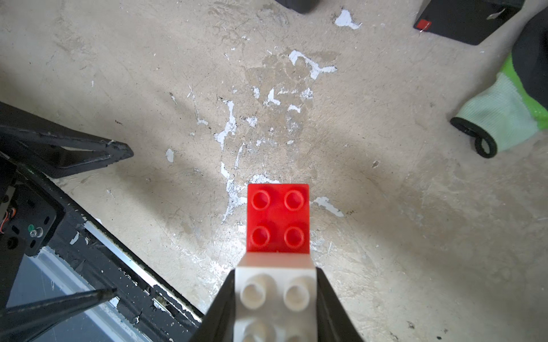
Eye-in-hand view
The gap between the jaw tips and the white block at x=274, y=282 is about 0.025 m.
